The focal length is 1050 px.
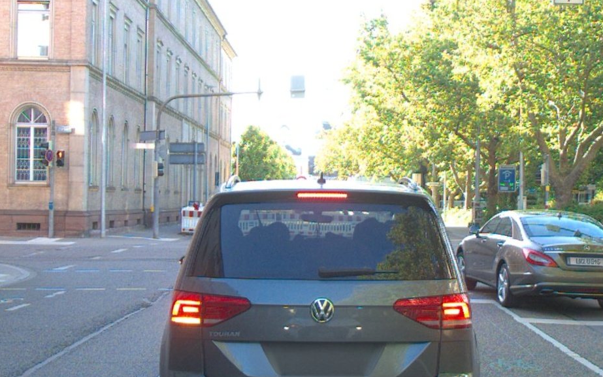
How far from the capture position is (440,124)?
2435 inches

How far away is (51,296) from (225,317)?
39.3ft

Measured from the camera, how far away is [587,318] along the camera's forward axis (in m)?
14.5

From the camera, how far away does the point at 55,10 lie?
125 ft

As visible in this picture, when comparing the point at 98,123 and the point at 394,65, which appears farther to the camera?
the point at 394,65

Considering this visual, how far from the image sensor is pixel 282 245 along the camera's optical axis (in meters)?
5.56

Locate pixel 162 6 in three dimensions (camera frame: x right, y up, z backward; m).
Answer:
(-6.94, 8.68, -53.27)

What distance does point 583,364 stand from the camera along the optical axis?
10101mm

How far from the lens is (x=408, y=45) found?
63483mm

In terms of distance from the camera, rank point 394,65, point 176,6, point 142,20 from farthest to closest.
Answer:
point 394,65 > point 176,6 > point 142,20

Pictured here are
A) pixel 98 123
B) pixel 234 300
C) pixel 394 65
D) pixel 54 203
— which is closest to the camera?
pixel 234 300

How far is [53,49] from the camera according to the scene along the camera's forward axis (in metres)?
38.1

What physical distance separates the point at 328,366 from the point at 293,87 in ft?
120

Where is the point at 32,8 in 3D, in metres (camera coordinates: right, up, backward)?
(-9.76, 6.22, -38.73)

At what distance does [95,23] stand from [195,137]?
25.3 metres

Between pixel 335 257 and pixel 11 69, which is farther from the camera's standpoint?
pixel 11 69

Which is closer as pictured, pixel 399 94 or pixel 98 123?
pixel 98 123

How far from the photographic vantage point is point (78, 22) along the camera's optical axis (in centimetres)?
3799

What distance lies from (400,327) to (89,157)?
34.7 m

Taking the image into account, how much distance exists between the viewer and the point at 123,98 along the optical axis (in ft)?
147

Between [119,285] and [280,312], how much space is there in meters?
14.1

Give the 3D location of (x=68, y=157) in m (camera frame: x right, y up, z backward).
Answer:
(-8.33, 1.07, -38.06)

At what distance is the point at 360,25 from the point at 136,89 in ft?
69.3
